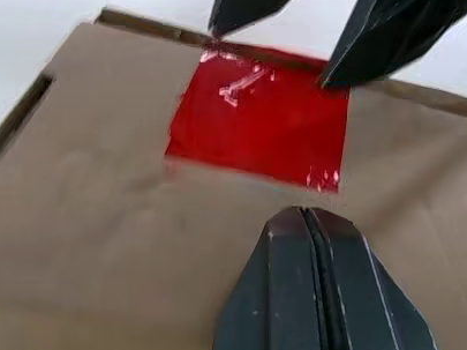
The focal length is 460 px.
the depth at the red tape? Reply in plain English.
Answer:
The estimated depth of the red tape from the camera is 4.9 inches.
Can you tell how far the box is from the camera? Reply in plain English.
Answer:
The camera is separated from the box by 3.6 inches.
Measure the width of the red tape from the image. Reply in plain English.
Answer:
In reality, the red tape is 1.8 inches wide.
